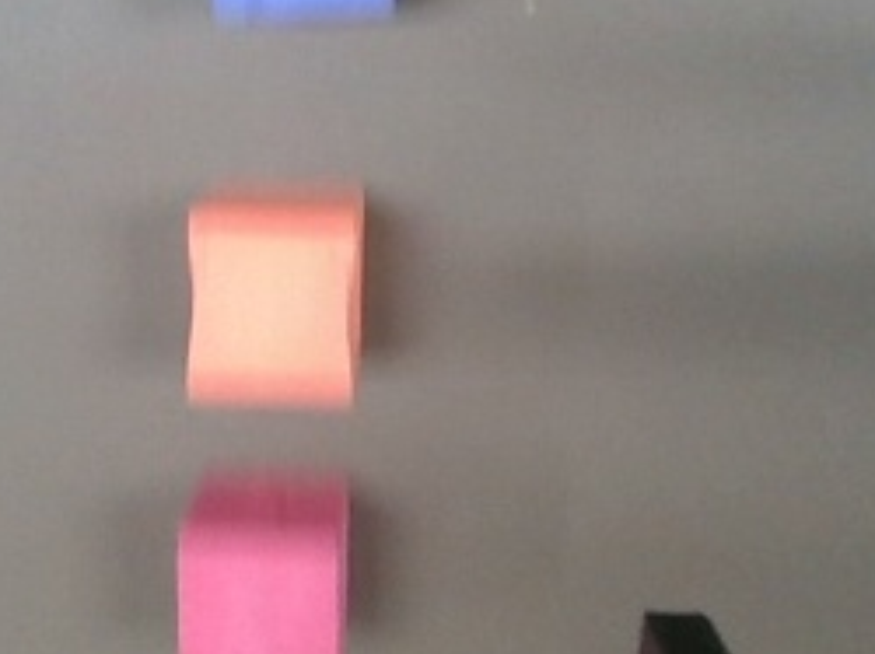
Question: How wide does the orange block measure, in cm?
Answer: Around 6.4 cm.

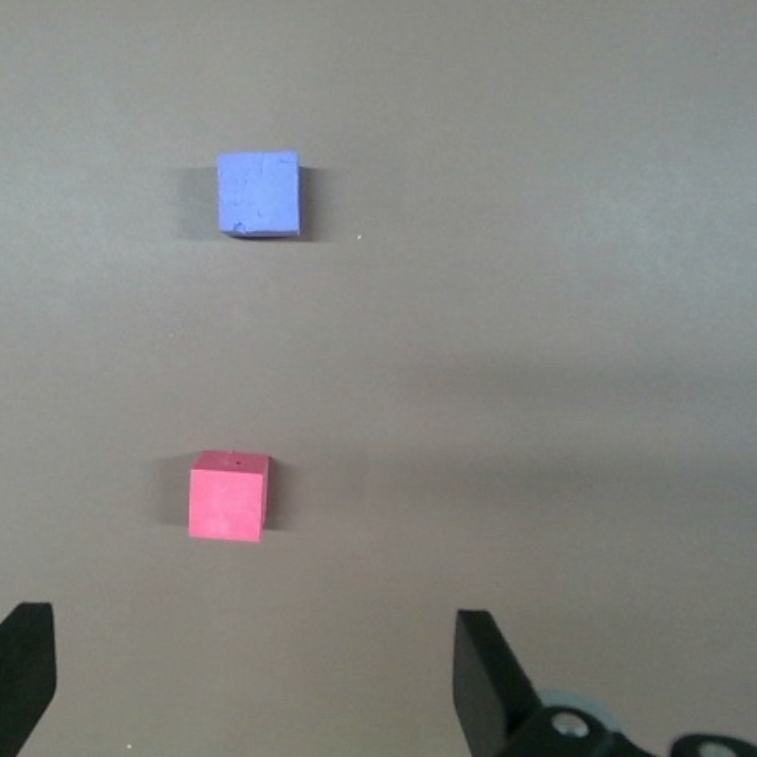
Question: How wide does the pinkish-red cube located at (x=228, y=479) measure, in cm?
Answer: Around 6.2 cm.

